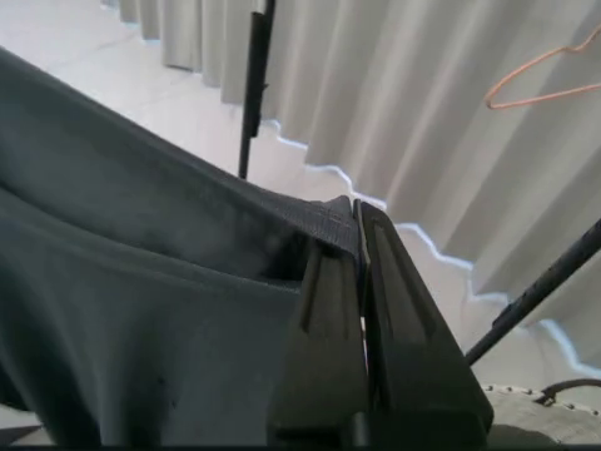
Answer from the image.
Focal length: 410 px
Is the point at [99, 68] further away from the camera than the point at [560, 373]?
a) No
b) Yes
b
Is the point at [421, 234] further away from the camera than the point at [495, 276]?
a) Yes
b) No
a
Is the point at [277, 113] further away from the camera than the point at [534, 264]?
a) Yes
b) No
a
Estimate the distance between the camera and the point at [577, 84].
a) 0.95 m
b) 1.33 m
a
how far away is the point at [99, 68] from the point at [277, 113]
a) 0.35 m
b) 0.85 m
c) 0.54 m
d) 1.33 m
b
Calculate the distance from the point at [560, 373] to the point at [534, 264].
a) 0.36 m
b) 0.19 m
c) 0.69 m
a
